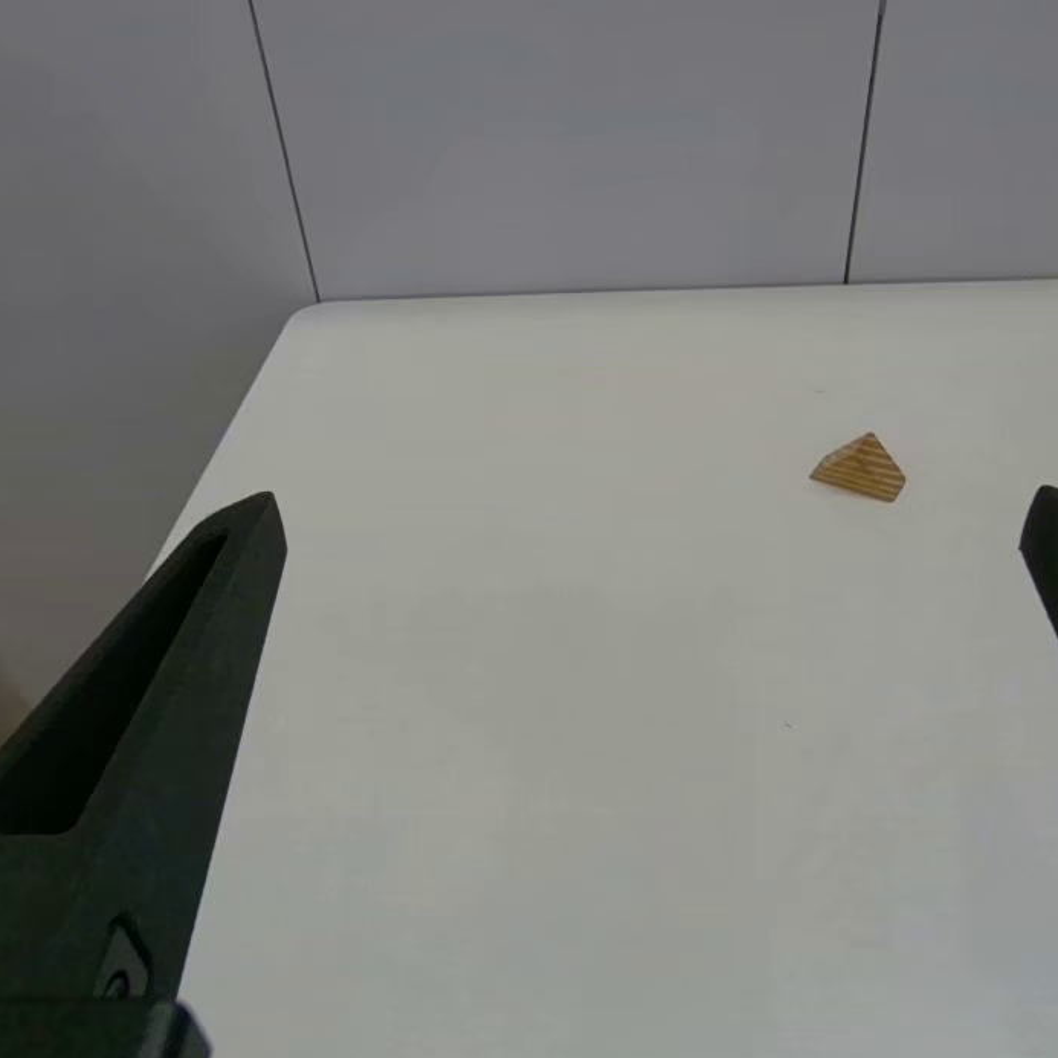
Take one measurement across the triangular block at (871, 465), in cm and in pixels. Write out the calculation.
True size ≈ 4.1 cm
Opposite edges: (830, 452), (903, 475)
Size in the image = √((903 − 830)² + (475 − 452)²) = 77 px
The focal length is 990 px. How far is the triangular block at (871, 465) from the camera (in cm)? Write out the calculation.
Distance from the camera = focal length × true size ÷ size in the image = 990 × 4.1 ÷ 77 = 52.7 cm
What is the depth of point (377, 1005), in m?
0.327
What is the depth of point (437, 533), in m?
0.518
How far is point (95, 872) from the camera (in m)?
0.071
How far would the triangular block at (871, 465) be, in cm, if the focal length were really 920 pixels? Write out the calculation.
Distance from the camera = focal length × true size ÷ size in the image = 920 × 4.1 ÷ 77 = 49.0 cm
